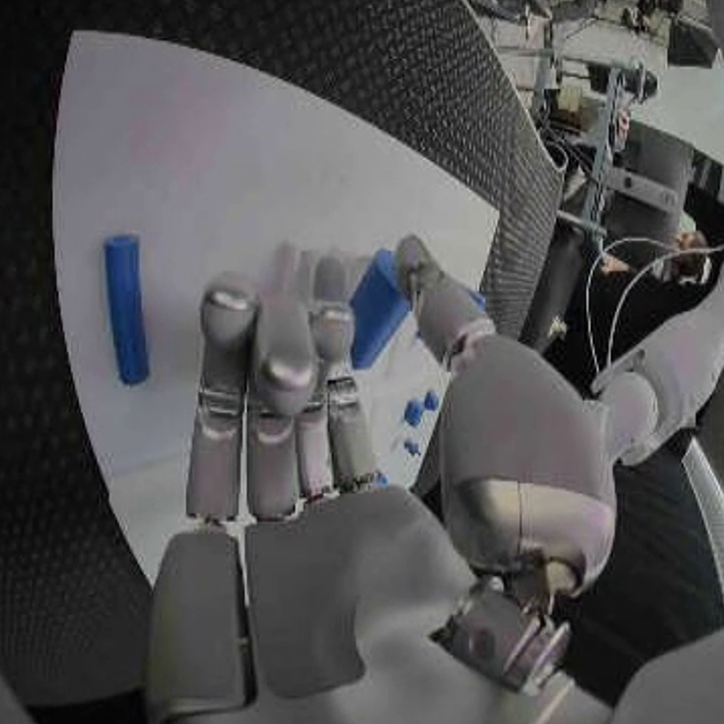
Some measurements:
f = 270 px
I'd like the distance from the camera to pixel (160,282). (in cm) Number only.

10.3

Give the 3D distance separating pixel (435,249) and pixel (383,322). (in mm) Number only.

105

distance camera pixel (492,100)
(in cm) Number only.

20.3

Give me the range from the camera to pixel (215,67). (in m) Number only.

0.078

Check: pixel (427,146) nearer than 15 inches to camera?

yes

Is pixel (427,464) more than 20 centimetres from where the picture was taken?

yes

